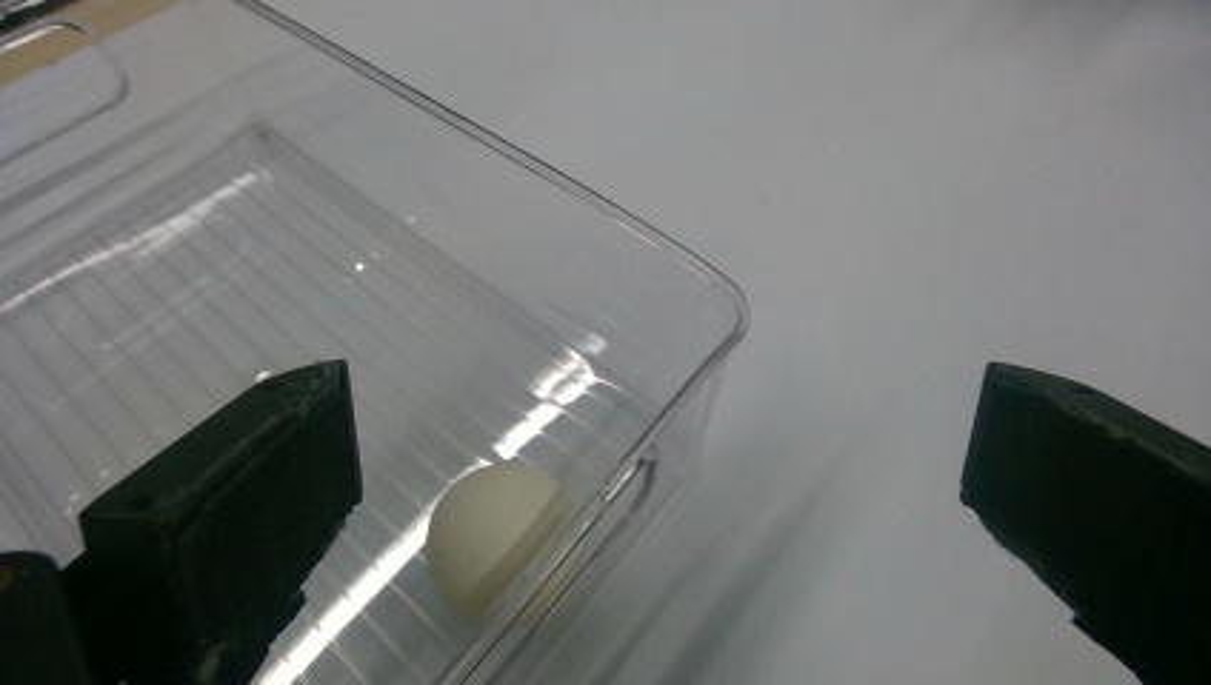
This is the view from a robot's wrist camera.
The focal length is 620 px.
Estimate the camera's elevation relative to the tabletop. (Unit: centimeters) The camera is at 19.5 cm.
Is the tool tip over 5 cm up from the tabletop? yep
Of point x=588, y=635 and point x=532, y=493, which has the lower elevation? It's point x=588, y=635.
